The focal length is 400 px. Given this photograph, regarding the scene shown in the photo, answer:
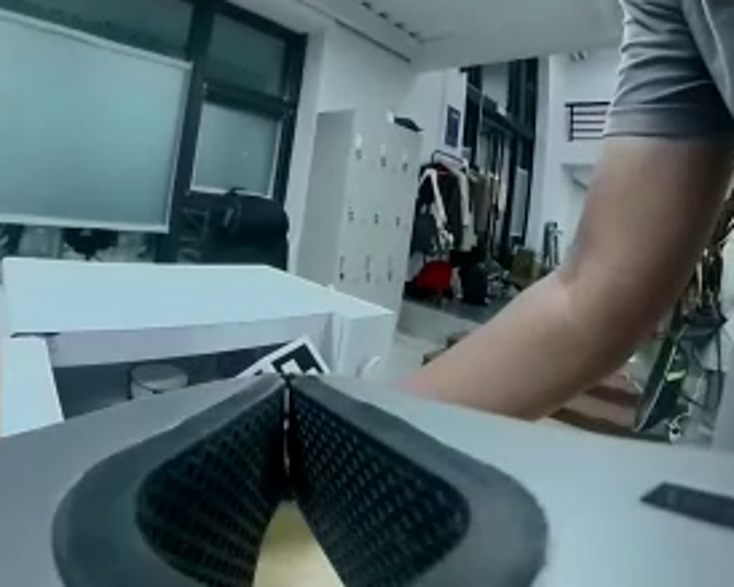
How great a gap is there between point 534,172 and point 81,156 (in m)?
6.179

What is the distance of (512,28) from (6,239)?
13.920 feet

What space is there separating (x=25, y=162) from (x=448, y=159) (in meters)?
3.841

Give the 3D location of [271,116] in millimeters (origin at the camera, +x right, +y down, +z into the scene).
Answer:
(-763, -1444, 3027)

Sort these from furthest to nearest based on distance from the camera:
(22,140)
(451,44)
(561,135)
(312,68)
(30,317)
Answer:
(561,135) > (451,44) > (312,68) > (22,140) > (30,317)

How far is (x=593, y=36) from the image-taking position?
2648 millimetres

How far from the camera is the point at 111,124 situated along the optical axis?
212.2 centimetres

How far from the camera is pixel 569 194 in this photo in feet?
21.197

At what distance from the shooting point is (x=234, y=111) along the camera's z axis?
2763mm

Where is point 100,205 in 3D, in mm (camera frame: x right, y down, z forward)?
(-1740, -507, 2241)

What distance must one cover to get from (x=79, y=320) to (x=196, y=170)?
2717mm

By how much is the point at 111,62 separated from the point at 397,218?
8.168 ft

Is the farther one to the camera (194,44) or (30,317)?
(194,44)

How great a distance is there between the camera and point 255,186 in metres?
3.115

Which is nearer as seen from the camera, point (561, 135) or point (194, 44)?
point (194, 44)

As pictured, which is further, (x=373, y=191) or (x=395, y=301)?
(x=395, y=301)

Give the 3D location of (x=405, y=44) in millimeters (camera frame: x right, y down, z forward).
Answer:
(466, -2382, 3462)

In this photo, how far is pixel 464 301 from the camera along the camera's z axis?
175.52 inches

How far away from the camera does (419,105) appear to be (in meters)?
3.922

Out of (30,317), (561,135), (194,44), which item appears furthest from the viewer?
(561,135)

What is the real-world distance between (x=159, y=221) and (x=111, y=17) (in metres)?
1.503

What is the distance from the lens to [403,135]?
122.88 inches

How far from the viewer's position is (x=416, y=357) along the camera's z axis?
339.5 centimetres
